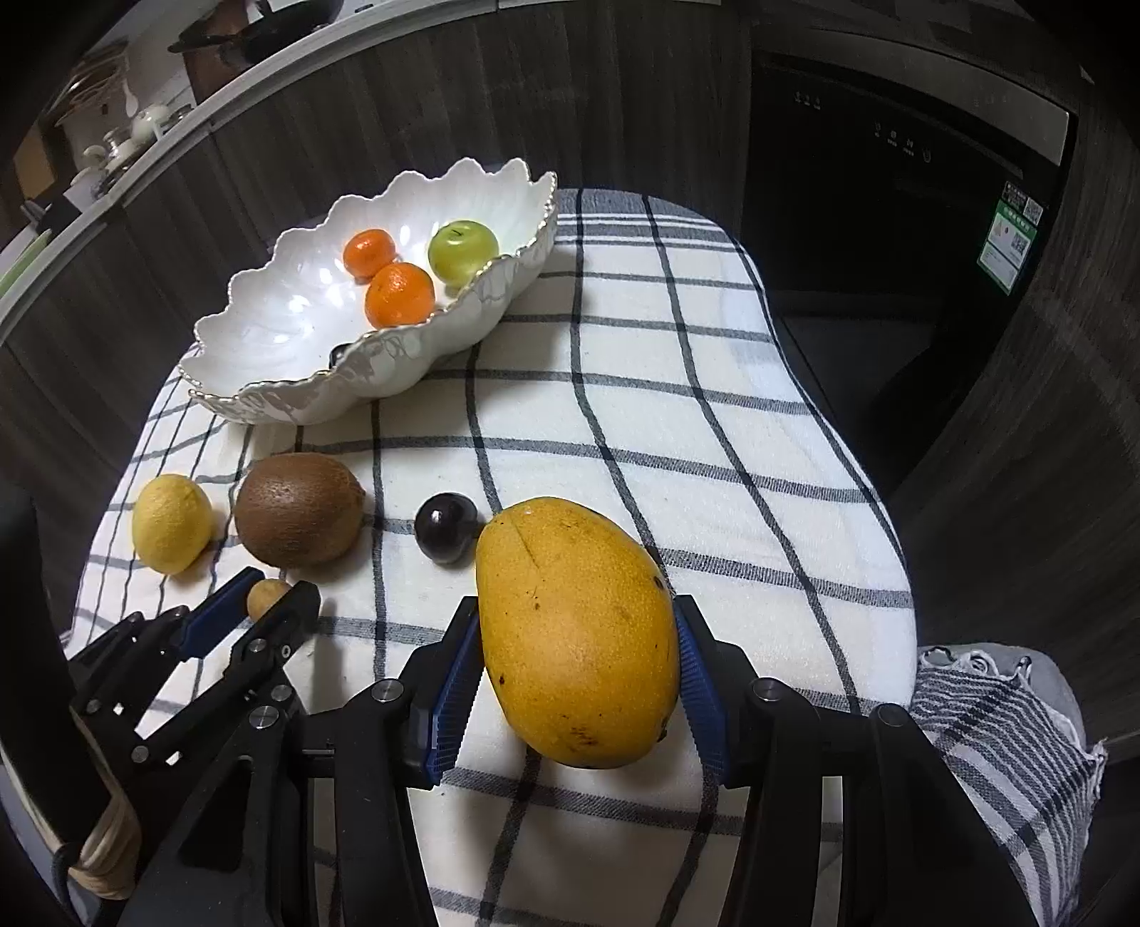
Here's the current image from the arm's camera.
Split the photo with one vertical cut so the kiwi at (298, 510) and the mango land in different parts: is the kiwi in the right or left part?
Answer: left
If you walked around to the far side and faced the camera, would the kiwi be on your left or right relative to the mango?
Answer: right
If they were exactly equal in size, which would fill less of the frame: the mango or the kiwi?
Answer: the kiwi
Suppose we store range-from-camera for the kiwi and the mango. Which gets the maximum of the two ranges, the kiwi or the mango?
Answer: the kiwi
